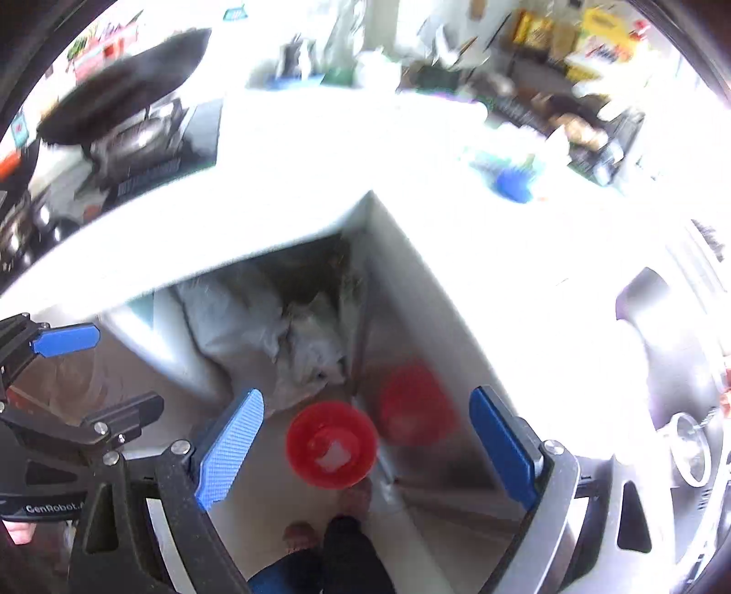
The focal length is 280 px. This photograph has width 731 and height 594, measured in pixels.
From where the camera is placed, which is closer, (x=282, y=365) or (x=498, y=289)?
(x=498, y=289)

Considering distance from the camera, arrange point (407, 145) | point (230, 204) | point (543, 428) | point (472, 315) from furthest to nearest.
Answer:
point (407, 145)
point (230, 204)
point (472, 315)
point (543, 428)

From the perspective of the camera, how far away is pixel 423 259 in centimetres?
17.9

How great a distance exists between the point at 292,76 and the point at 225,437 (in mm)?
629

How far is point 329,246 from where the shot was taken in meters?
0.54

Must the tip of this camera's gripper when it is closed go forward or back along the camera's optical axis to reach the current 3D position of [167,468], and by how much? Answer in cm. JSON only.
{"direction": "back", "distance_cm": 7.4}

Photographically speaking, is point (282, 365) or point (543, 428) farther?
point (282, 365)

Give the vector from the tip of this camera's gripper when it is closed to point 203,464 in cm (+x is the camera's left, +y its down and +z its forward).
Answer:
(4.7, 0.7, -6.9)

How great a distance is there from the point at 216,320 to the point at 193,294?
7.0cm

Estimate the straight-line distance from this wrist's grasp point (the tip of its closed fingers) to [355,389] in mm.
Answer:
658

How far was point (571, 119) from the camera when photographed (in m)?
0.29

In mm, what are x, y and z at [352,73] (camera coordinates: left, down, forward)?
(33, -506, 436)

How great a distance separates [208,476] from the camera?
60mm

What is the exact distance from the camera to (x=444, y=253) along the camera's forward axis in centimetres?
18.2

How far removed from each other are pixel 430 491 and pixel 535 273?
416 mm

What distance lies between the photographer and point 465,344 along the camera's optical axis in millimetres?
161

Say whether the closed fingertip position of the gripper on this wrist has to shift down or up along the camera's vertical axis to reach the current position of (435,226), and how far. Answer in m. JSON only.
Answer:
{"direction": "up", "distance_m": 0.099}

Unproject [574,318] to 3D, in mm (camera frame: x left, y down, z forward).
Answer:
(-150, 5, 163)

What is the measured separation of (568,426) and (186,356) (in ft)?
1.96

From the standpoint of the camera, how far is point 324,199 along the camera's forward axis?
8.77 inches

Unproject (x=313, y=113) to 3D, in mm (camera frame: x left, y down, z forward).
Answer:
(78, -283, 322)

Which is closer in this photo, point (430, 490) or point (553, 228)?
point (553, 228)

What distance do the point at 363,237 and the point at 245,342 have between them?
1.261 ft

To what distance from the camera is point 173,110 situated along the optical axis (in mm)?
277

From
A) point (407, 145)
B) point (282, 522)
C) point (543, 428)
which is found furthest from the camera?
point (282, 522)

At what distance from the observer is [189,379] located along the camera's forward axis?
1.512 ft

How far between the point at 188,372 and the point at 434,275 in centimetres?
51.4
